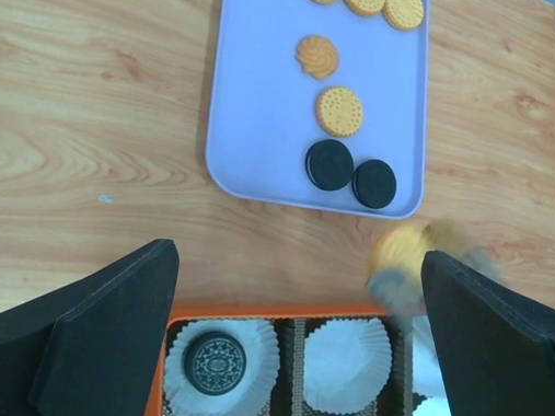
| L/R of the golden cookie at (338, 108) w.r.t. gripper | right |
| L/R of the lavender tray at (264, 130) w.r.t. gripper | left |
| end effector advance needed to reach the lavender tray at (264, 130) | 225 millimeters |
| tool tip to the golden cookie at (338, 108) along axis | 261 millimeters |
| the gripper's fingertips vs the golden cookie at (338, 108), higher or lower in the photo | lower |
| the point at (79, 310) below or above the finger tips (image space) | below |
